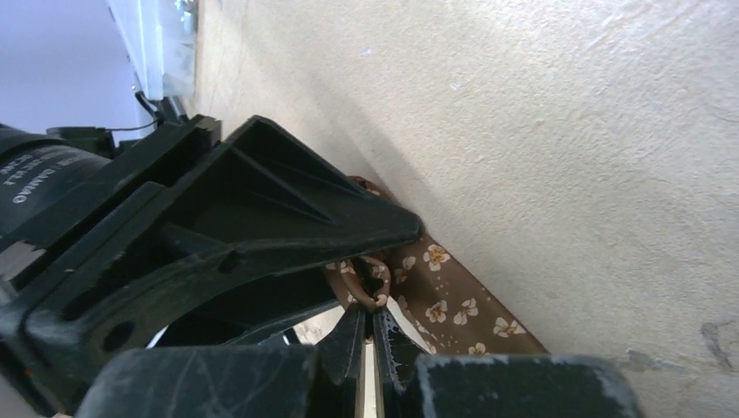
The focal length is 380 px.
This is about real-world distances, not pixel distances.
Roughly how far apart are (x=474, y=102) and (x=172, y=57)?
34.2 cm

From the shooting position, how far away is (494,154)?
129 millimetres

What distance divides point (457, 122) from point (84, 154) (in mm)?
136

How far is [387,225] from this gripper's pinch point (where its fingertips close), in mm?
33

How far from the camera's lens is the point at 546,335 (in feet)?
0.421

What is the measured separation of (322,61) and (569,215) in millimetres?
145

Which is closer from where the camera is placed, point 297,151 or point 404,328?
point 297,151

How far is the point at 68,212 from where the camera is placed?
10.2 centimetres

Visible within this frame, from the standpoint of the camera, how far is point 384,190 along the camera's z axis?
0.592 feet

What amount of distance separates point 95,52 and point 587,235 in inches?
30.21

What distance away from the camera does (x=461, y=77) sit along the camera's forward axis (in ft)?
0.432

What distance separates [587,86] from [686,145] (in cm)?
2.8

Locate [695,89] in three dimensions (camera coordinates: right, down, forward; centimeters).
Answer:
(7.1, -2.8, 8.4)

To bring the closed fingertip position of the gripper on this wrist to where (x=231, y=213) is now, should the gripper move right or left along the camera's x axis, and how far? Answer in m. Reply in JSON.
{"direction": "left", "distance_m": 0.048}

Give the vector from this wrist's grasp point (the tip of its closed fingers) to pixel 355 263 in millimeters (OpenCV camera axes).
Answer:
(-7, -15, 13)

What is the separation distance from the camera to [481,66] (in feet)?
0.410

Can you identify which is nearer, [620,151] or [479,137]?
[620,151]

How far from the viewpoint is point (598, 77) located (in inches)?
3.87

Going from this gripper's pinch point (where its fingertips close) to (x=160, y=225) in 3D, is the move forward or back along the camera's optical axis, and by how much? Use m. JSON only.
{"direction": "back", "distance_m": 0.036}

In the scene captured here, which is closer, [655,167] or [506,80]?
[655,167]

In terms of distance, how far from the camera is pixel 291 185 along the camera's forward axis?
151 millimetres

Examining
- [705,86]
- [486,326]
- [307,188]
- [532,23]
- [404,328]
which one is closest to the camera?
[705,86]

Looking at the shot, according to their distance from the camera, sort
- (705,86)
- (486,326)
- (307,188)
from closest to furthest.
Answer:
(705,86), (486,326), (307,188)

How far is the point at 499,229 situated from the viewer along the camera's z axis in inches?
5.26

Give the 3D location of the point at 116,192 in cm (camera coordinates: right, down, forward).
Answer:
(-7.8, -0.7, 11.2)

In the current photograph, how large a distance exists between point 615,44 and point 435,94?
62mm

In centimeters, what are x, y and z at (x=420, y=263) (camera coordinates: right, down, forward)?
(1.8, 2.0, 15.1)
